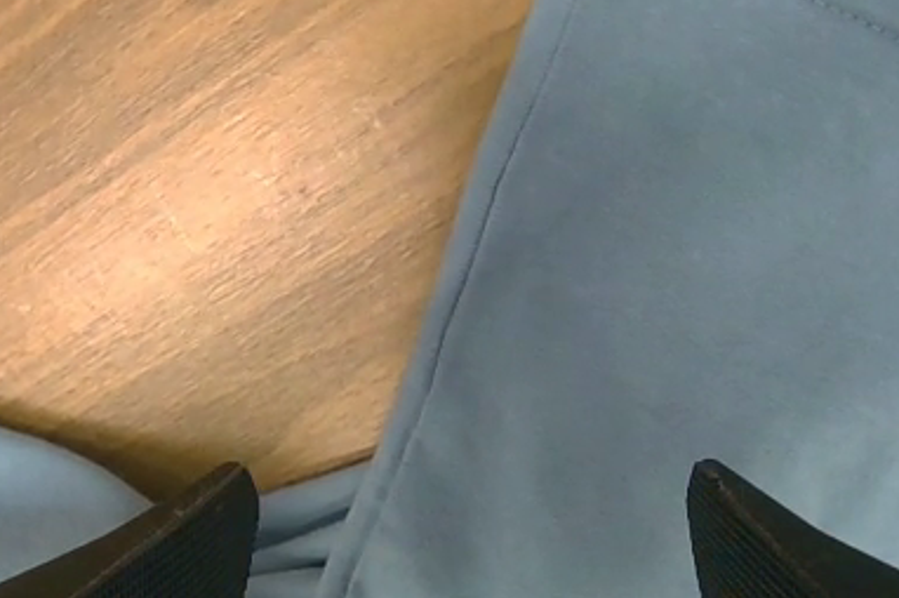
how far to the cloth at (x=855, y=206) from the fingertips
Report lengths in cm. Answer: 9.2 centimeters
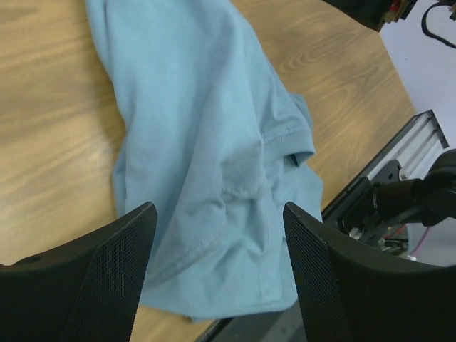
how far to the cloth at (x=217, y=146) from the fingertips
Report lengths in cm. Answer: 6.0 centimeters
